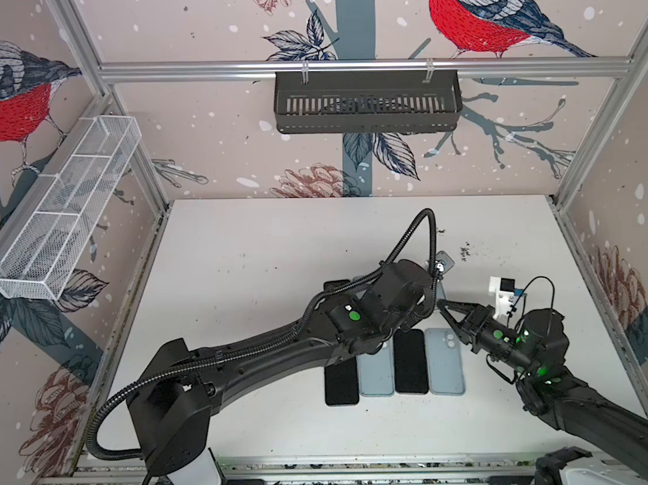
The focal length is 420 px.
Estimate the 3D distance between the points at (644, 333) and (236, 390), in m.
0.935
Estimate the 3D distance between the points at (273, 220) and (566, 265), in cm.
81.1
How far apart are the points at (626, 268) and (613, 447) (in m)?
0.604
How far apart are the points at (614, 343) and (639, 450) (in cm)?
56.2
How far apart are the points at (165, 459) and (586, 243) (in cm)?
116.4
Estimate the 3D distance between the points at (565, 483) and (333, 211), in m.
0.851
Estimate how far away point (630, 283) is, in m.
0.984
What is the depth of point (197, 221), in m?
1.227
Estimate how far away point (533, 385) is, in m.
0.659
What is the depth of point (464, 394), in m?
0.869
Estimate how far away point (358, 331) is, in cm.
55.0
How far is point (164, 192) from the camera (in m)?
1.272
